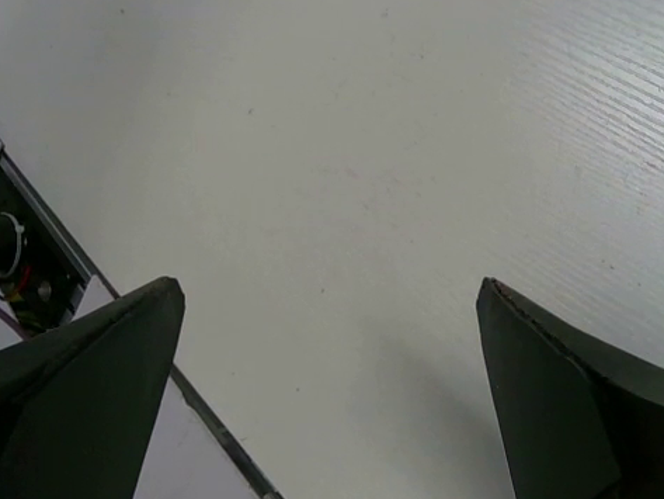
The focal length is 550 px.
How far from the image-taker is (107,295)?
494mm

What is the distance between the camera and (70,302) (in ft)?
1.73

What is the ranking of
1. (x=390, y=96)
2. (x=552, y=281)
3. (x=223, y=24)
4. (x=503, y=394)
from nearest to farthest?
(x=503, y=394)
(x=552, y=281)
(x=390, y=96)
(x=223, y=24)

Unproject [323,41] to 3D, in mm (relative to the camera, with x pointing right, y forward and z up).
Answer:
(-6, 366, 140)

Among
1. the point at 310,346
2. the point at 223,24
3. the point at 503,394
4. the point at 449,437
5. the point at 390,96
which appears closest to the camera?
the point at 503,394

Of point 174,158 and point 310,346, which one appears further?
point 174,158

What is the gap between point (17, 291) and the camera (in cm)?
55.6

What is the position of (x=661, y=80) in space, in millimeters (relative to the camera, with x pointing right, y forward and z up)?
(156, 249, 80)

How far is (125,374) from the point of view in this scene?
0.12m

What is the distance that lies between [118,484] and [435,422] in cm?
23.0

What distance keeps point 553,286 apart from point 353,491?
17.8 cm

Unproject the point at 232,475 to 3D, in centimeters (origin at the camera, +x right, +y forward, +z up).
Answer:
(-7.1, 39.9, -16.1)

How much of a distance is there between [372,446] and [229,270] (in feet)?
0.53

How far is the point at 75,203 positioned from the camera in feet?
1.76

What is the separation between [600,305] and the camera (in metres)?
0.26

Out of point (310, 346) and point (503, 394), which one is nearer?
point (503, 394)

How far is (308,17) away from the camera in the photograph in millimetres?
374

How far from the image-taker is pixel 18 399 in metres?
0.08

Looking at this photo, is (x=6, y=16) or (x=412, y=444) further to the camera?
(x=6, y=16)

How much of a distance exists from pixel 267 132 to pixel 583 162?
0.708 ft

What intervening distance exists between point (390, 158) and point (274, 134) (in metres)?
0.10

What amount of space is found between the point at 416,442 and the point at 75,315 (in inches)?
14.15

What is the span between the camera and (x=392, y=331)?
1.085 feet
